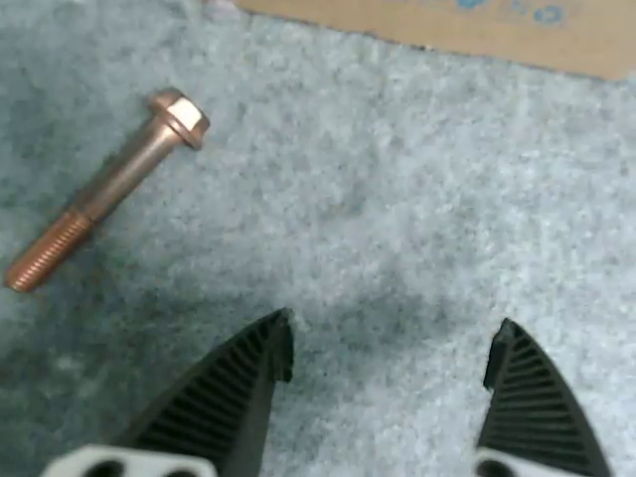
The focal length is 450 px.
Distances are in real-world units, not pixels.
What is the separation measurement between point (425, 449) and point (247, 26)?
0.142 meters

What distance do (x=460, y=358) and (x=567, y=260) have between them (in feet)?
0.150

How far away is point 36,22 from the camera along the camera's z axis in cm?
14.4

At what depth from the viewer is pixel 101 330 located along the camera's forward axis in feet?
0.431

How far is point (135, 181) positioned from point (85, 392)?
6.2cm

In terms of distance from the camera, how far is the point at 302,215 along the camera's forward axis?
0.139 meters

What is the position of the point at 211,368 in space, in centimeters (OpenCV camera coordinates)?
(-2.5, 2.8, 9.6)

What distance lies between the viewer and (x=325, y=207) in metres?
0.139

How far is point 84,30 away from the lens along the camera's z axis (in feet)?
0.472

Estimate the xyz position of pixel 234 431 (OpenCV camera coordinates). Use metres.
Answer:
(-0.018, 0.036, 0.085)

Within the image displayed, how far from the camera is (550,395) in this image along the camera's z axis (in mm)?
91

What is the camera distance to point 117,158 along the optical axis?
13.3 centimetres

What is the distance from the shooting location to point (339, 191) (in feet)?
0.459

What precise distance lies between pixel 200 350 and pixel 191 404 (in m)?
0.046

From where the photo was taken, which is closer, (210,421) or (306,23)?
(210,421)

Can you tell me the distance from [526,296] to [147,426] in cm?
11.0

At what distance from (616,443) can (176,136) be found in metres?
0.159

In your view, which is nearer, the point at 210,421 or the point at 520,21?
the point at 210,421

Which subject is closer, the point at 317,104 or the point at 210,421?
the point at 210,421

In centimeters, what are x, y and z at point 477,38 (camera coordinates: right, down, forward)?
(4.6, -6.2, 14.0)

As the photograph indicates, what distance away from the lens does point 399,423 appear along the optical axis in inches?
5.16
